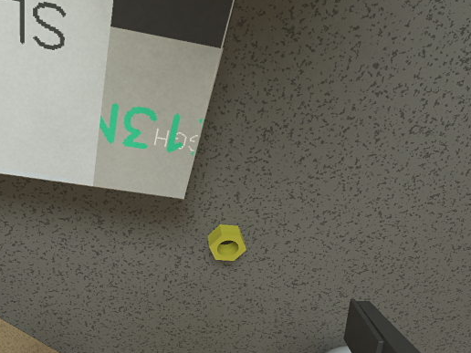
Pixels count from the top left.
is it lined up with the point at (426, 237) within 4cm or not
no
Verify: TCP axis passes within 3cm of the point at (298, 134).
no
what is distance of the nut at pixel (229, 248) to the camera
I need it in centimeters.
17.3cm
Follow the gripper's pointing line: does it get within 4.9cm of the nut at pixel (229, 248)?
yes
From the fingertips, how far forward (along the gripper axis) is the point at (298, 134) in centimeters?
4.4cm
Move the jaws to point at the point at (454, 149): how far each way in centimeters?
10.1cm to the right and 3.7cm up
